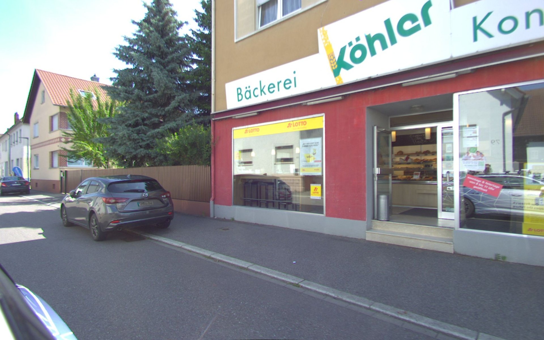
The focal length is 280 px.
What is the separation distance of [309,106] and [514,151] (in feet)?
20.1

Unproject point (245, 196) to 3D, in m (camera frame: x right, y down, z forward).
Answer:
(-0.70, 0.83, 8.72)

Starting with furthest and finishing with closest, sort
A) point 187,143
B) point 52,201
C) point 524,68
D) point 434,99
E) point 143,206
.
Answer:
point 52,201
point 187,143
point 143,206
point 434,99
point 524,68

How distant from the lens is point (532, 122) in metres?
7.70

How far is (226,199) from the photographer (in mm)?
8573

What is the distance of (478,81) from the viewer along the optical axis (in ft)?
14.9

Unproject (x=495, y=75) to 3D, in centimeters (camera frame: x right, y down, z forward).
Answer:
(355, -141, 440)

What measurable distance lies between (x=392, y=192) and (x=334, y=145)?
1.77 metres

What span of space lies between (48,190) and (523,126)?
29442mm

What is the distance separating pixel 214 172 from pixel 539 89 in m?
9.08

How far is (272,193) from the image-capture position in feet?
33.4

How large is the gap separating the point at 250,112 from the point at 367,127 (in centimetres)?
321

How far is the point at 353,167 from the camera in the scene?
19.5 ft

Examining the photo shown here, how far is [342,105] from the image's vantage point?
20.0 ft

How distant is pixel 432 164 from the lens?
8282mm

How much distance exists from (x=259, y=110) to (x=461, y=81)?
446 centimetres

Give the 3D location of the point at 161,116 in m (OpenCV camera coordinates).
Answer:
(-4.82, -2.34, 12.87)

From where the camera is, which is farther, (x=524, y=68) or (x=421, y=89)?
(x=421, y=89)

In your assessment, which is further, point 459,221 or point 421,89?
point 421,89

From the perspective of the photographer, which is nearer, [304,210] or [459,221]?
[459,221]

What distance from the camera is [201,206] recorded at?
9379mm

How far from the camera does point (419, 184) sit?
7.83m

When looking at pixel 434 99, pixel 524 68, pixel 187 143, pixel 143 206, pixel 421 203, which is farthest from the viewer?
pixel 187 143
